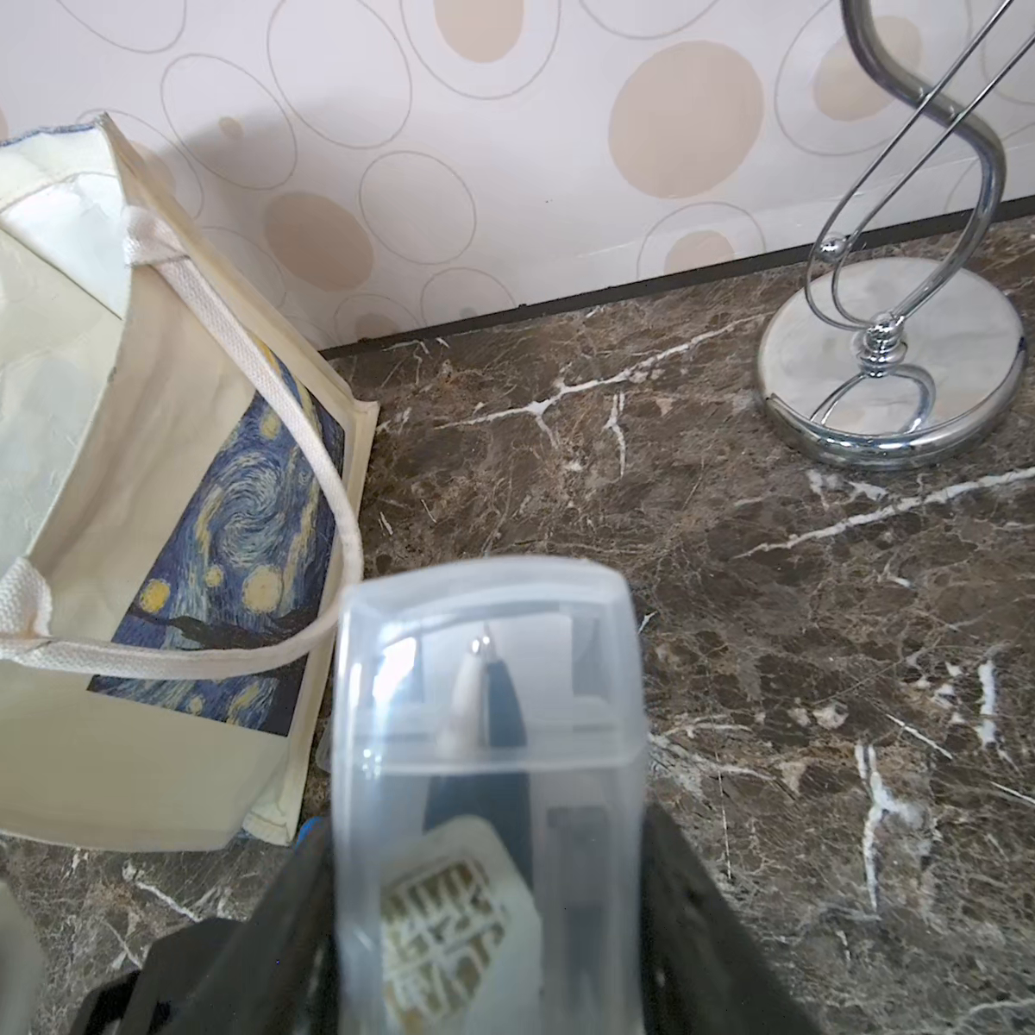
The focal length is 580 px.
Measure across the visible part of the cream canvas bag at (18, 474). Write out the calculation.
Real size ≈ 35.8 cm
Edge pixels: (18, 141), (18, 834)
Size in the image = 834 - 141 = 693 px
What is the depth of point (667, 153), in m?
0.432
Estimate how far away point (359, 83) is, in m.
0.423
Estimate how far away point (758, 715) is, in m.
0.328
